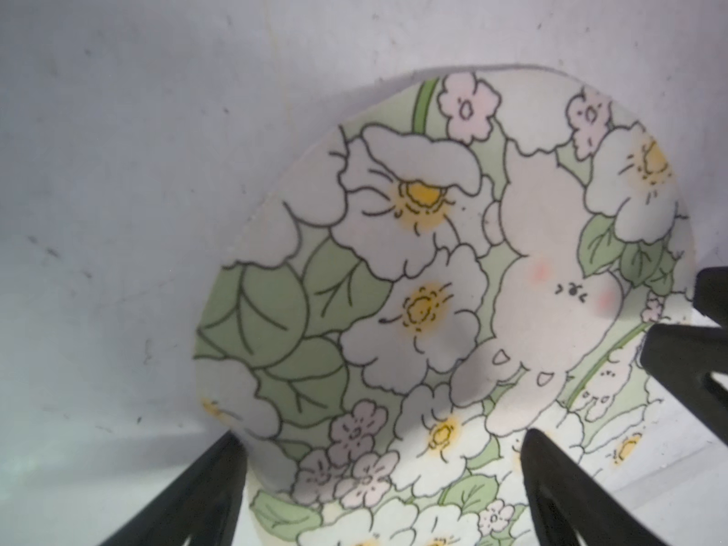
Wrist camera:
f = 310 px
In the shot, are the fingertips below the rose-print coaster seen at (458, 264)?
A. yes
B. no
A.
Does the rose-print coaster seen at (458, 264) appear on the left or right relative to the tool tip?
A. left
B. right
B.
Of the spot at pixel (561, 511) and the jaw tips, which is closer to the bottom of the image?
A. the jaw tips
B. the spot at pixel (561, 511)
B.
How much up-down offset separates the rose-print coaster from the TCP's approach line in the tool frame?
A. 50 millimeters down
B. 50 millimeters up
B.
